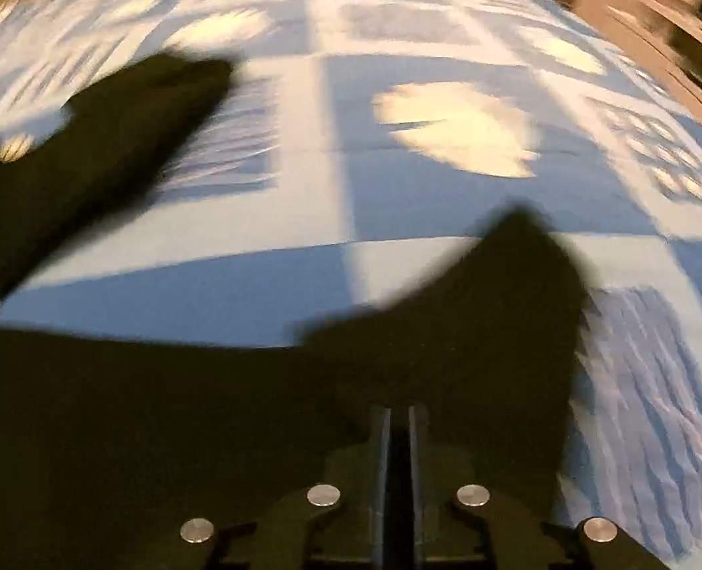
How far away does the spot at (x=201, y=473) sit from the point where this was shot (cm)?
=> approx. 14 cm
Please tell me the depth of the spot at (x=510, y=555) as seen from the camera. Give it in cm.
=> approx. 6 cm
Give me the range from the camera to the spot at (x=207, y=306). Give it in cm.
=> approx. 18 cm
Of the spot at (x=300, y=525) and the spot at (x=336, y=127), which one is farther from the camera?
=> the spot at (x=336, y=127)
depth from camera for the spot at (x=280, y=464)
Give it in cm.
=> approx. 14 cm
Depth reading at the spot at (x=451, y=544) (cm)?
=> approx. 6 cm
